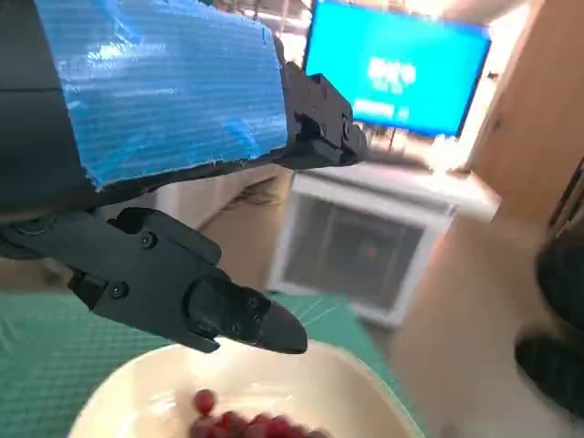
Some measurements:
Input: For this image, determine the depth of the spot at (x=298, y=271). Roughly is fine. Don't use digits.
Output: one hundred thirty-eight centimetres
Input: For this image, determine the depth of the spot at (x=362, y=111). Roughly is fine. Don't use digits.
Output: one hundred twenty centimetres
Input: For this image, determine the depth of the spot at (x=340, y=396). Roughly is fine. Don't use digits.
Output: thirty centimetres
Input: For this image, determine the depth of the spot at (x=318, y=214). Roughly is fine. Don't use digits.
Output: one hundred thirty centimetres
